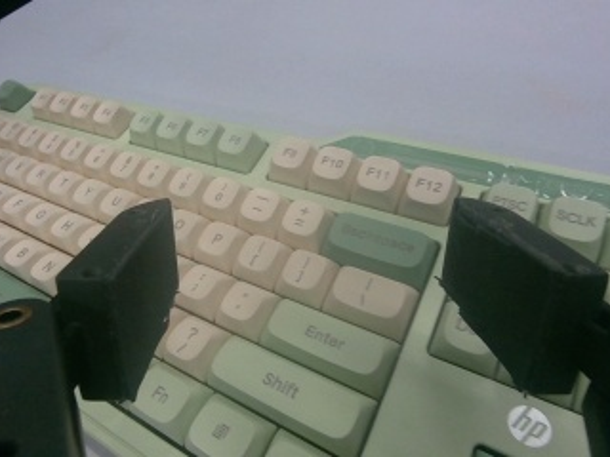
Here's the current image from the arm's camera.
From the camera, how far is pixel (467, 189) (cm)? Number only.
15.3

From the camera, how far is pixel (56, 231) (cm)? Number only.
17.4

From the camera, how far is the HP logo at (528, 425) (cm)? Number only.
11.1

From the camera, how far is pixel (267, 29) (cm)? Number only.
32.7

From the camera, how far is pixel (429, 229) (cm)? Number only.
14.9

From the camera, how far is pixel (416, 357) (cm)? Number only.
12.5

